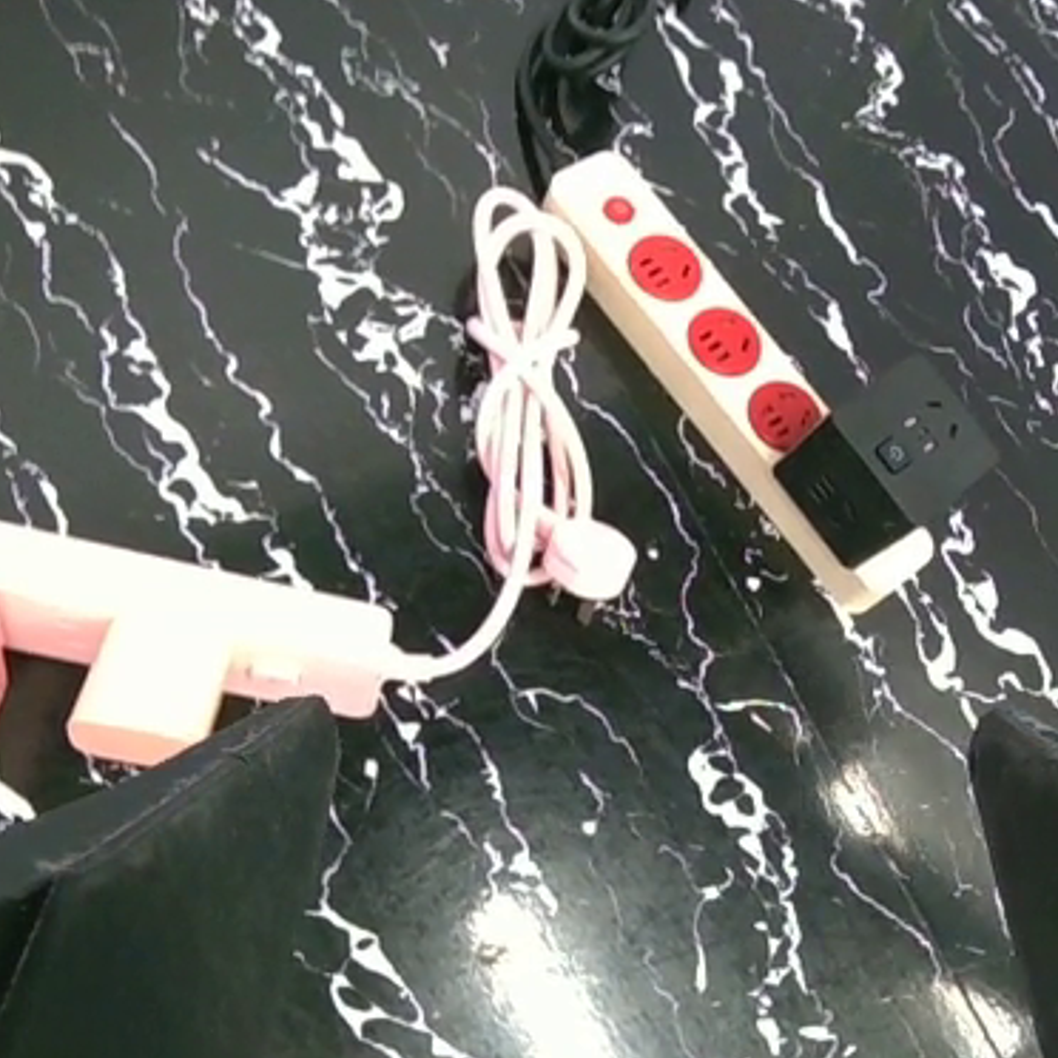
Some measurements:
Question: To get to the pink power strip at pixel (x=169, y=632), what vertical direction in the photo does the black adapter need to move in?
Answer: Down.

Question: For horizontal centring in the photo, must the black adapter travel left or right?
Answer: Left.

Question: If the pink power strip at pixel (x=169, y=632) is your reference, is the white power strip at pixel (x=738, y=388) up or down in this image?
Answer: Up.

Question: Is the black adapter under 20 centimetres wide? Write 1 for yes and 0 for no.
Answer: 1

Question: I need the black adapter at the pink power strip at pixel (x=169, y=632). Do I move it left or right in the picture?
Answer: Left.

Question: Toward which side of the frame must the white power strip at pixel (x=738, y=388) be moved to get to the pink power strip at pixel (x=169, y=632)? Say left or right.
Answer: Left.

